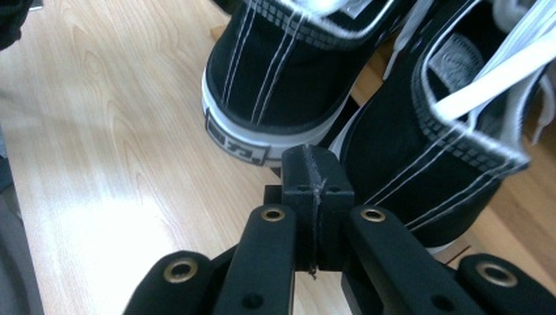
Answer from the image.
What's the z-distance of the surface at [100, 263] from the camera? ~301 millimeters
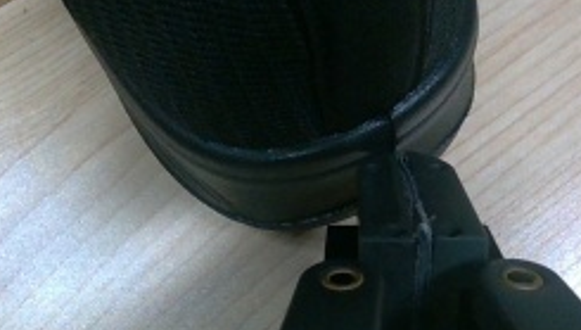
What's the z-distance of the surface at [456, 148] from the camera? ~139 millimeters
